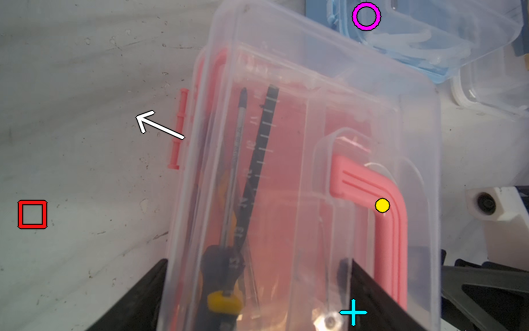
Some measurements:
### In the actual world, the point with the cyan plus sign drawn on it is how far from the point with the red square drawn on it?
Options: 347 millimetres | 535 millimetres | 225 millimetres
225 millimetres

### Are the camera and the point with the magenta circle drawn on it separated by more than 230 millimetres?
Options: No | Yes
No

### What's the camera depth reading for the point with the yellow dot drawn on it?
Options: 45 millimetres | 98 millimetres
98 millimetres

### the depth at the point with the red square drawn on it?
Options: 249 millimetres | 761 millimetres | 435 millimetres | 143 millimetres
143 millimetres

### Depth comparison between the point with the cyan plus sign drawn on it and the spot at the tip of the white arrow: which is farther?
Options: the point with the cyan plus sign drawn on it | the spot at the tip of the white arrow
the spot at the tip of the white arrow

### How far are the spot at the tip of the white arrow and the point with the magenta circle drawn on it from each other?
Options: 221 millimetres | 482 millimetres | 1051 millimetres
221 millimetres

